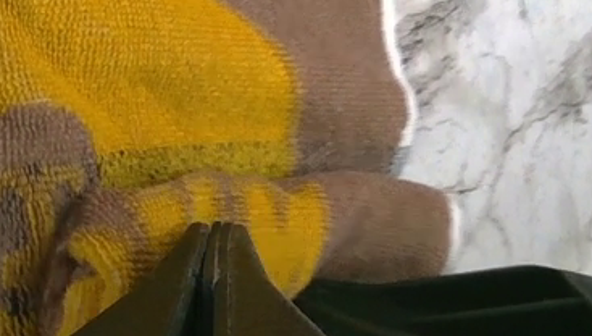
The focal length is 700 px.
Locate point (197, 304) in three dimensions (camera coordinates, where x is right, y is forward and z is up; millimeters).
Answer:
(-14, 100, -19)

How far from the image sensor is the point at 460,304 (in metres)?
0.189

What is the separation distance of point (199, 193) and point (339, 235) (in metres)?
0.046

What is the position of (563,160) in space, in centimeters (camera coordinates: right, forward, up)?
(12.9, 34.9, 0.4)

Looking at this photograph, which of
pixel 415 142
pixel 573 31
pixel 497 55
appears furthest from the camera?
pixel 573 31

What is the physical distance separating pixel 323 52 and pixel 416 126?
7.3 centimetres

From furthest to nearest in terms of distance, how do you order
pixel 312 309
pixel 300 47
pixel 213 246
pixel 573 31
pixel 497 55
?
pixel 573 31 > pixel 497 55 > pixel 300 47 > pixel 312 309 > pixel 213 246

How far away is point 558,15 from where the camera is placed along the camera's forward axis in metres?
0.337

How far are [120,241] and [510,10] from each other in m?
0.228

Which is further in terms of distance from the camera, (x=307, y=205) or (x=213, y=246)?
(x=307, y=205)

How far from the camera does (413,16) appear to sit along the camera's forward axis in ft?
0.848

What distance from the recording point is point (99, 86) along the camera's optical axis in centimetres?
15.4

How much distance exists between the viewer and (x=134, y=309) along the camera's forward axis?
9.4 cm

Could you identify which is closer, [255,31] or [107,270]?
[107,270]

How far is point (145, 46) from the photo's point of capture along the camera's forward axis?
16.1 centimetres

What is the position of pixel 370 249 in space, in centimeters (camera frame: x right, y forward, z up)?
(2.0, 19.3, -2.2)

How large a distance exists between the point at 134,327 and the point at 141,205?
0.058m

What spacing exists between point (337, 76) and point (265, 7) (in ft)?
0.098

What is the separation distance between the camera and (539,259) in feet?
1.106

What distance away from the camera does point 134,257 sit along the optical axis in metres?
0.134

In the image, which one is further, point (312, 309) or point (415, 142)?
point (415, 142)

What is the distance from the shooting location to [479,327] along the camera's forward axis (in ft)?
0.578

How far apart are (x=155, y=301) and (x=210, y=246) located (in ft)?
0.096
